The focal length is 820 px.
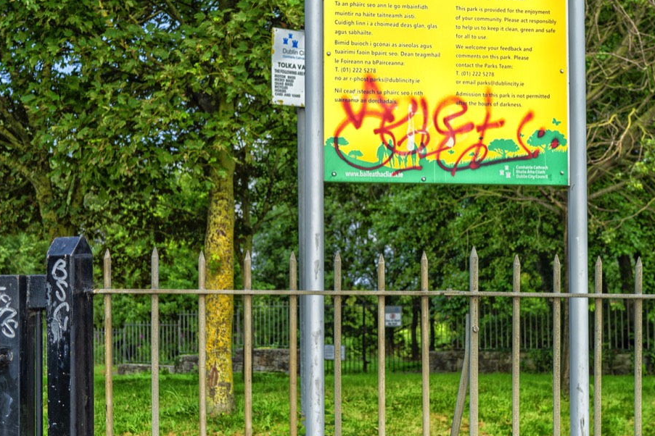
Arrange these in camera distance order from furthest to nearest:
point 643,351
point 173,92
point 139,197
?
point 643,351
point 139,197
point 173,92

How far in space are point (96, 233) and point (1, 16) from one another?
673cm

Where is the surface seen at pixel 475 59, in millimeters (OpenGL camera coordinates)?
(947, 1019, -5229)

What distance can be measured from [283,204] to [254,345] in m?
5.02

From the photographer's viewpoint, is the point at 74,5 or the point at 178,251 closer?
the point at 74,5

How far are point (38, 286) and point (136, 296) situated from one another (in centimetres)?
2231

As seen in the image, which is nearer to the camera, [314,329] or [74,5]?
[314,329]

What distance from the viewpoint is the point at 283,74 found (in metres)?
5.32

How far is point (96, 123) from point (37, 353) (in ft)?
26.0

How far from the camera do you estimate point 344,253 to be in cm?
2525

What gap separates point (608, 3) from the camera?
13118 millimetres

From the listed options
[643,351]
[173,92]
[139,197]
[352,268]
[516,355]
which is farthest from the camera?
[352,268]

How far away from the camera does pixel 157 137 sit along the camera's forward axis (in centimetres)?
1222

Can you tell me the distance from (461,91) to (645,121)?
9320 millimetres

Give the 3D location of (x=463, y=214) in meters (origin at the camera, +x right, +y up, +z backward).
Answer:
(2.74, 0.08, -16.56)

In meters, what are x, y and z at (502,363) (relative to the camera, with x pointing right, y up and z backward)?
(4.12, -3.45, -19.41)

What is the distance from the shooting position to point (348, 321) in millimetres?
25216

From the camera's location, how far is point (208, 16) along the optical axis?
35.2 ft

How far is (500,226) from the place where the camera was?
15.5m

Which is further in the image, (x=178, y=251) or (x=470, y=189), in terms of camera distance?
(x=178, y=251)

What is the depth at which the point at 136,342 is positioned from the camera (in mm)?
25877

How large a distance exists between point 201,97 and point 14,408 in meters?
9.14

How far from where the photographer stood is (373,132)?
5138 mm
